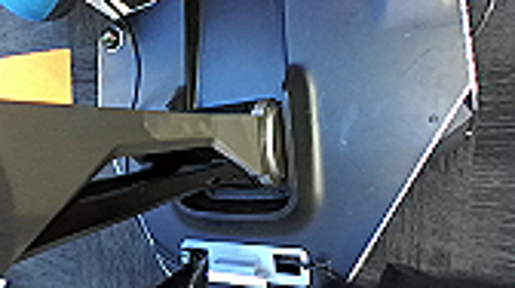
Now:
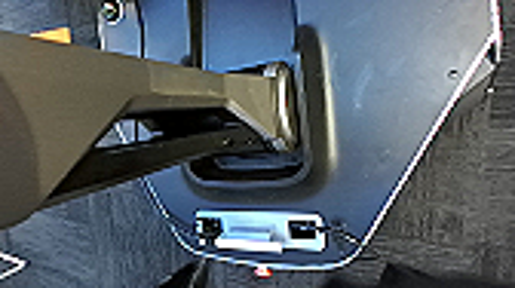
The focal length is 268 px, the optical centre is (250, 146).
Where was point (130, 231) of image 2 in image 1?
[117, 252]
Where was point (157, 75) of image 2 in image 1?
[143, 123]
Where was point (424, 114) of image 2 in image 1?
[406, 155]
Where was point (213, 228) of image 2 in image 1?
[198, 259]
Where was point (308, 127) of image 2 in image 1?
[294, 163]
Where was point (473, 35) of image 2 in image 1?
[451, 83]
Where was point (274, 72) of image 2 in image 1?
[262, 109]
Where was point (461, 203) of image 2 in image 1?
[449, 240]
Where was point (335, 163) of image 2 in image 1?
[321, 199]
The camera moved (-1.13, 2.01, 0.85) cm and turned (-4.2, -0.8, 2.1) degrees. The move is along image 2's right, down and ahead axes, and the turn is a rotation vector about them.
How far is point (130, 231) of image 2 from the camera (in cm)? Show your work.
Match in image 1: (117, 252)
Lens distortion: small
Corrected for the turn = (117, 252) rotated by (4.2, 0.8, -2.1) degrees = (129, 234)
Shift in y = 234 - 231 = 3 px, too small to triangulate
Depth ≈ 102.6 cm
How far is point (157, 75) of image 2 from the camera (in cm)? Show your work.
Match in image 1: (143, 123)
Lens distortion: small
Corrected for the turn = (143, 123) rotated by (4.2, 0.8, -2.1) degrees = (145, 107)
Shift in y = 107 - 75 = 32 px
Pixels from centre = 107 - 146 = -39 px
Depth = (focal length × move down - pixels from centre × move ahead) / shift = (268 × 2.01 - (-39) × 0.85) / 32 = (538.68 - (-33.15)) / 32 = 571.83 / 32 = 17.9 cm
